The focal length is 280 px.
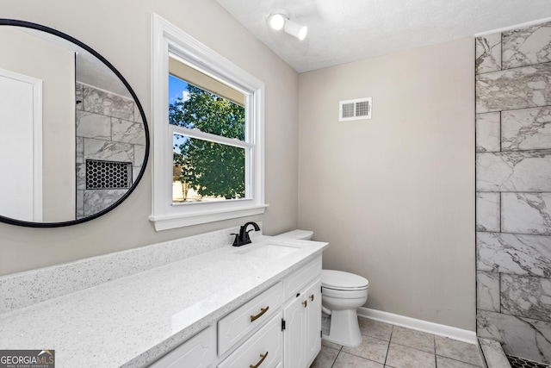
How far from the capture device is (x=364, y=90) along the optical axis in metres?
2.72

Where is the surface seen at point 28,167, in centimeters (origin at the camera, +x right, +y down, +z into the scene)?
(-90, -6, 102)

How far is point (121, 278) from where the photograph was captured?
1.29m

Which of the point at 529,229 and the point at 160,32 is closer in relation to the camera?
the point at 160,32

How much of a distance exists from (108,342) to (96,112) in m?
0.94

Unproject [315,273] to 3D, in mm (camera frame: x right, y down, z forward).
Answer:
(273, 610, 1907)

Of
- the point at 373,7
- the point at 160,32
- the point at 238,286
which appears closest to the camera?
the point at 238,286

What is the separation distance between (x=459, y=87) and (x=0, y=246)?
3033mm

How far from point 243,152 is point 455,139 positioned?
1.79 meters

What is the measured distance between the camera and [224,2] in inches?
74.7

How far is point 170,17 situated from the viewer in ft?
5.18

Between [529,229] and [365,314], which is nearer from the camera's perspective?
[529,229]

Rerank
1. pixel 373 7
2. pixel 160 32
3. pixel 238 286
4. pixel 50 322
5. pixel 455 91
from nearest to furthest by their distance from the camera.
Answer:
1. pixel 50 322
2. pixel 238 286
3. pixel 160 32
4. pixel 373 7
5. pixel 455 91

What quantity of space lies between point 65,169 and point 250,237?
134 cm

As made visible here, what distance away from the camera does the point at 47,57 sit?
1.08 meters

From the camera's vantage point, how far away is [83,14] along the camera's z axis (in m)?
1.21

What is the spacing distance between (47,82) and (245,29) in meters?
1.53

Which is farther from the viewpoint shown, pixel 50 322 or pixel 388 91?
pixel 388 91

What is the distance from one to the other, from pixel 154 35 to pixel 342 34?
1.50 m

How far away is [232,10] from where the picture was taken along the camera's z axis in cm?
198

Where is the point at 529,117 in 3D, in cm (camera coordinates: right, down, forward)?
(192, -50, 211)

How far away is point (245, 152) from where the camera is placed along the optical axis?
2.34 metres

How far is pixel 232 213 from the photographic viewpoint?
207 centimetres
